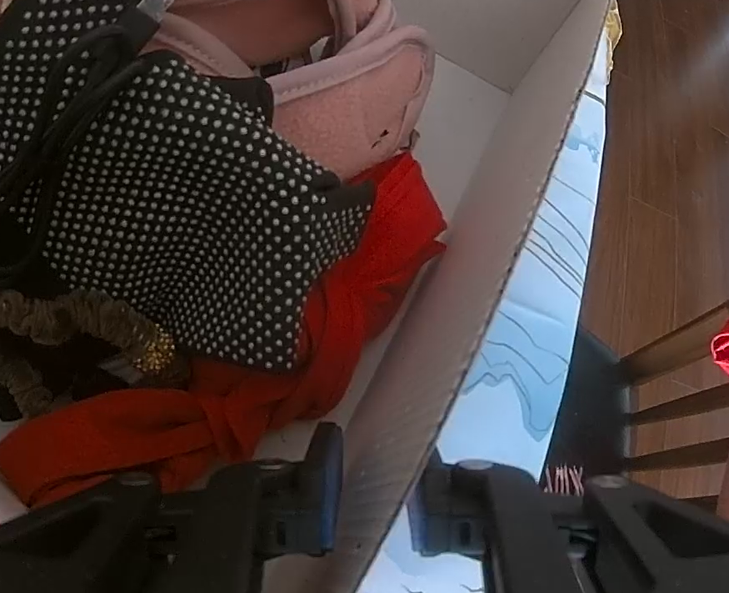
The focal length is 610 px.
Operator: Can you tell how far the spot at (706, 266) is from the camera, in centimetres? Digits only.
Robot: 129.9
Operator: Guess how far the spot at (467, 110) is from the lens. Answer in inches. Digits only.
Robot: 11.6
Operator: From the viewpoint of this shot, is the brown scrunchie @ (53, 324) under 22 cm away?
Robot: yes
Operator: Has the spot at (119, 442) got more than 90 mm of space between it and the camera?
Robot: yes
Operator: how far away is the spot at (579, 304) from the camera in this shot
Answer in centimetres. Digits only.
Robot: 27.6
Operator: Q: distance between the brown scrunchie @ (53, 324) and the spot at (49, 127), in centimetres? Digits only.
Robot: 5.5
